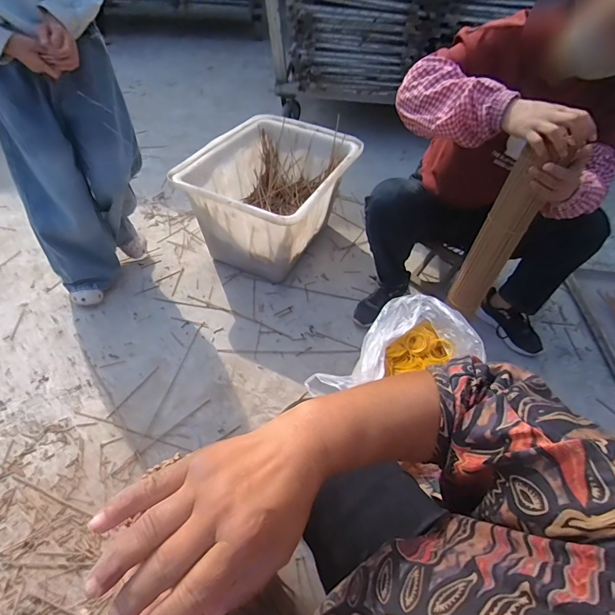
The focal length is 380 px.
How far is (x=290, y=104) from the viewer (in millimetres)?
2005

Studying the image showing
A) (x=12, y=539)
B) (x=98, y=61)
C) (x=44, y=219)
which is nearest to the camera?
(x=12, y=539)

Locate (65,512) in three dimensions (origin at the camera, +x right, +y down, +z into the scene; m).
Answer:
(-0.507, 0.429, 0.793)

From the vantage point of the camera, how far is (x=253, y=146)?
1402mm

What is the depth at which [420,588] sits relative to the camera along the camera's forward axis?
0.250 metres

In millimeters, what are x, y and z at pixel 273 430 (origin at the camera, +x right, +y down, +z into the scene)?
(-23, 85, 263)

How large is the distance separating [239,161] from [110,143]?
1.594 feet

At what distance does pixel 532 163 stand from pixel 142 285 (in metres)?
1.095

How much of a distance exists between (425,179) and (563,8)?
0.429 metres

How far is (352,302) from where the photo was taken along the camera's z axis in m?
1.237

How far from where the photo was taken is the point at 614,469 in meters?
0.210

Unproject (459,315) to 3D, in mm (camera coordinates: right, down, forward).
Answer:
(280, 15, 710)

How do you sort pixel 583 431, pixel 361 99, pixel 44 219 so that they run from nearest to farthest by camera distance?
pixel 583 431 → pixel 44 219 → pixel 361 99

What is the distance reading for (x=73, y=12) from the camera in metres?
0.758

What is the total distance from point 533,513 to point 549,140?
2.023 feet

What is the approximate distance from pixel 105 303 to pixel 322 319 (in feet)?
2.201

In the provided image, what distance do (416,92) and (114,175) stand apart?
75.6cm

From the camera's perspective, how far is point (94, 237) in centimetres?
108.6

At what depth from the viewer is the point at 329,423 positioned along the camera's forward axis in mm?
269

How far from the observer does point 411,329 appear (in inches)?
28.81

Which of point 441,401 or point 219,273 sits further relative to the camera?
point 219,273

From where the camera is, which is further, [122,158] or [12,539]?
[122,158]

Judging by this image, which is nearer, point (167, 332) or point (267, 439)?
point (267, 439)
